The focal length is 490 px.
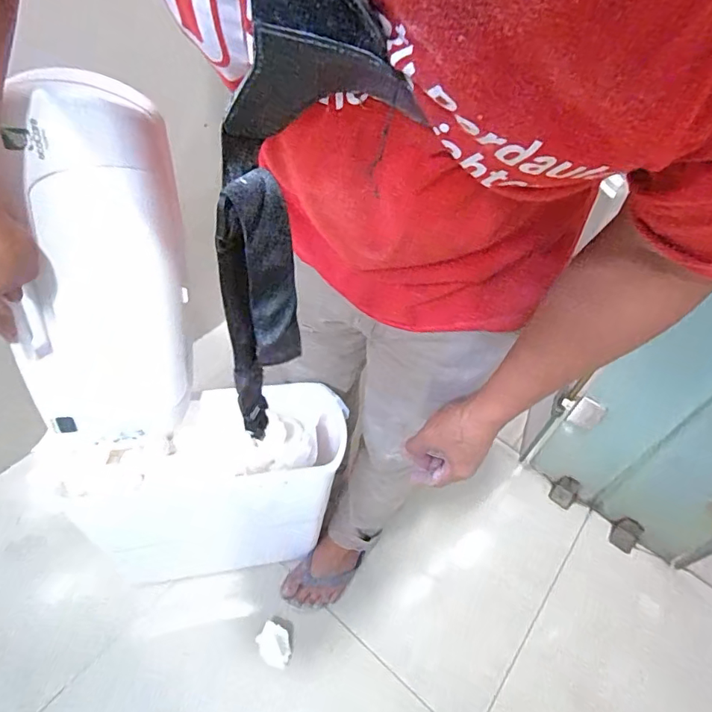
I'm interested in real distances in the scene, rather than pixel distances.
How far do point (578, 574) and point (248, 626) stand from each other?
74.5cm

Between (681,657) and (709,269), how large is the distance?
44.75 inches

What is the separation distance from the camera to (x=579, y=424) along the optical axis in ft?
3.506

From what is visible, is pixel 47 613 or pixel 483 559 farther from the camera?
pixel 483 559

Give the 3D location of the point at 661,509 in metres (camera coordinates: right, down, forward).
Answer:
(0.632, 0.316, 1.047)

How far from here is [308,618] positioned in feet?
3.247

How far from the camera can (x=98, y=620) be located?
946 mm

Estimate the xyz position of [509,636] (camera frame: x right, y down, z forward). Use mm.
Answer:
(314, 575, 1038)

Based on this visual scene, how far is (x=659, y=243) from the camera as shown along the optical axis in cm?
29.1

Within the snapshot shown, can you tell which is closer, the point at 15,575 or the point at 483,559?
the point at 15,575

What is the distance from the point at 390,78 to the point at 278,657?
0.967 meters

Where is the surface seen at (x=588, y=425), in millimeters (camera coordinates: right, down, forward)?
(489, 144, 1055)

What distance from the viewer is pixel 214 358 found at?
764mm

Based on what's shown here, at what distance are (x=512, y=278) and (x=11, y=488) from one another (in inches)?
42.76

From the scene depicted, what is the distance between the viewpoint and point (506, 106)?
197mm

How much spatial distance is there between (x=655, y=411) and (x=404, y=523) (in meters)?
0.573

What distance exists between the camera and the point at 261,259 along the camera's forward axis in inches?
12.13

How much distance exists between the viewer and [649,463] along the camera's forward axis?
1006 mm

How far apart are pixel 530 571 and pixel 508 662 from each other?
0.631 ft

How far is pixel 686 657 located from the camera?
1.062m

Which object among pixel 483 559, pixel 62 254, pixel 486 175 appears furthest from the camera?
pixel 483 559

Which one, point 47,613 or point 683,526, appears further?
point 683,526

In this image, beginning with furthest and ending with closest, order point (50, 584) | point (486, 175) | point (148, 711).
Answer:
point (50, 584) → point (148, 711) → point (486, 175)
